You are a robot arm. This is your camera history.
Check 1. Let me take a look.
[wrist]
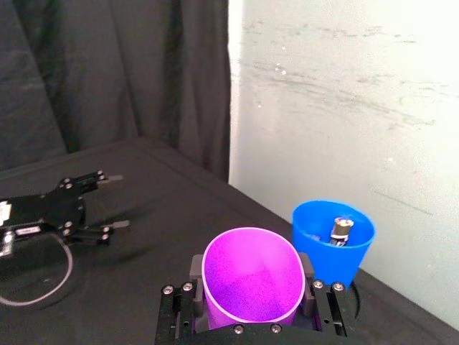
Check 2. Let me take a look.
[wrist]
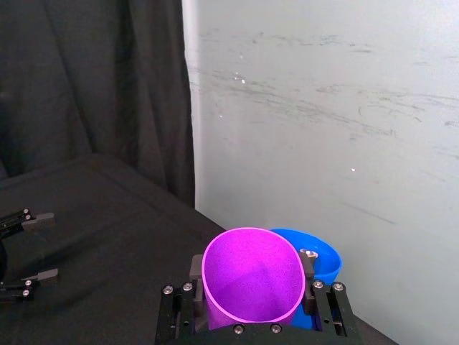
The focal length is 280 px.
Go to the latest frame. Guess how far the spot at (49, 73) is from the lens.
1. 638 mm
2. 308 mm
1
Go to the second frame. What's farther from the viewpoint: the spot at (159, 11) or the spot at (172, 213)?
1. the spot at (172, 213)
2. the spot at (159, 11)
2
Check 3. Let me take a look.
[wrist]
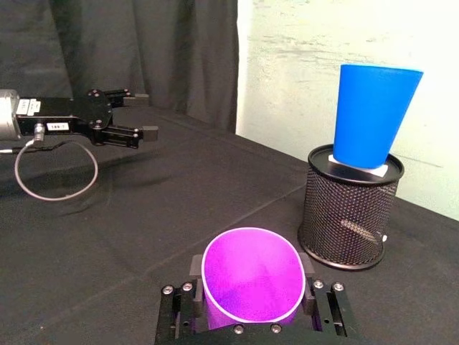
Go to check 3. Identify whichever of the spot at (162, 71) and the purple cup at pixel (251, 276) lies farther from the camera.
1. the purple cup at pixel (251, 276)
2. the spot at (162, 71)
2
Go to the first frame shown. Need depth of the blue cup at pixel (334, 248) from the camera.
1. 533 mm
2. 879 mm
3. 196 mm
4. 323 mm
3
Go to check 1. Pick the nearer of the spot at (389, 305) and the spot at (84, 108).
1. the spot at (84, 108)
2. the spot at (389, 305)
2
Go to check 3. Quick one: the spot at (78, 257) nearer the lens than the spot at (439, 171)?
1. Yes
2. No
1
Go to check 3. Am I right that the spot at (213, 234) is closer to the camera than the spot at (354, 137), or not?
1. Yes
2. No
2
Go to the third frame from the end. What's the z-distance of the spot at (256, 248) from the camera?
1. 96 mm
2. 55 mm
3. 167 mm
3
